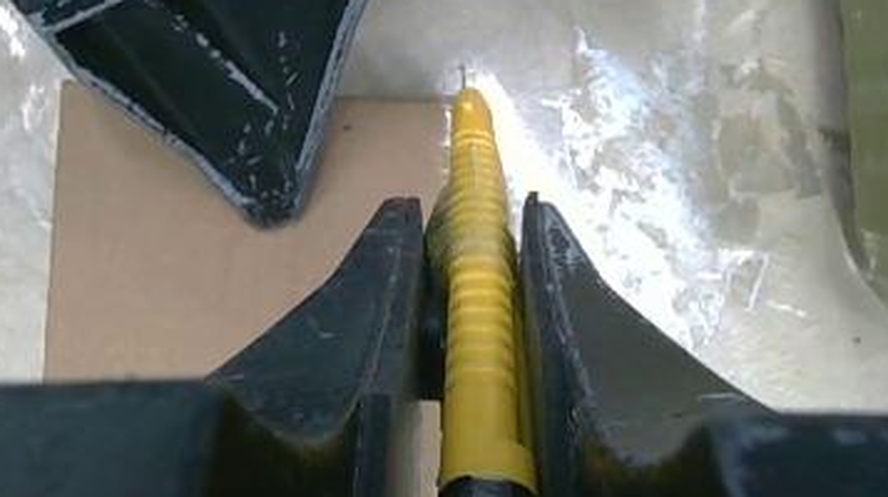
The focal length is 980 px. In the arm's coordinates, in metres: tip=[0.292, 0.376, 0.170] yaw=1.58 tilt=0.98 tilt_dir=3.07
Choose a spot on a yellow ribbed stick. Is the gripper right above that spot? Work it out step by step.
Yellow ribbed stick: at (471, 237)
Going straight down, the gripper lands at: (473, 221)
Gap right in the picture ≈ -0.002 m
Gap up in the picture ≈ -0.001 m
Picture right, in the arm's axes = (cos(yaw), sin(yaw)) = (cos(1.58), sin(1.58)) = (-0.009, 1.000)
Picture up, in the arm's axes = (-sin(yaw), cos(yaw)) = (-1.000, -0.009)
Move = gap right * picture right + gap up * picture up = -0.002 * (-0.009, 1.000) + (-0.001) * (-1.000, -0.009) = (0.001, -0.002) m
Target = tip + move = (0.292, 0.376) + (0.001, -0.002) = (0.293, 0.374) m
Length of the move = sqrt(0.001^2 + (-0.002)^2) = 0.002 m
Lined up (within 0.02 m)? 0.002 < 0.02, so yes
